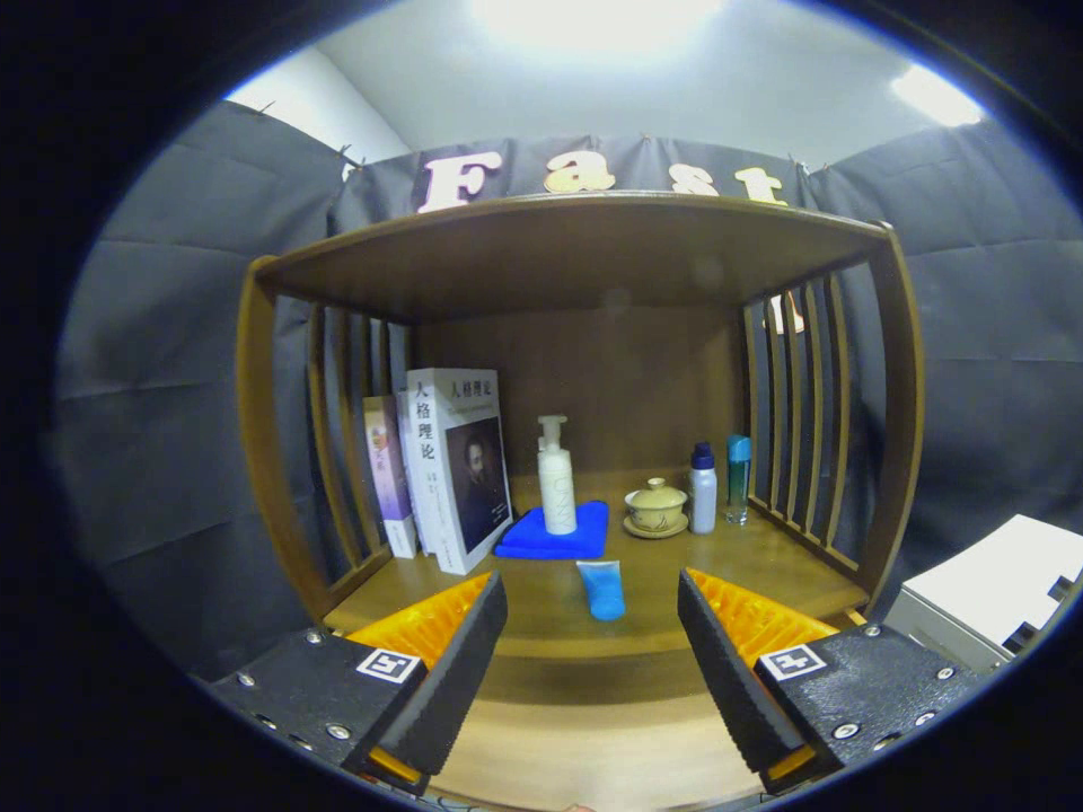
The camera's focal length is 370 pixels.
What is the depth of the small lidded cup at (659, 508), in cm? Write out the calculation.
Physical span ≈ 7.4 cm
Opposite edges: (626, 508), (684, 508)
Apparent span = 684 - 626 = 58 px
Depth = focal length · physical span / apparent span = 370 · 7.4 / 58 = 47.2 cm
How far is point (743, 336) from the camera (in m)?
0.540
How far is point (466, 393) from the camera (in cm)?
41.4
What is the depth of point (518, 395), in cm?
55.4
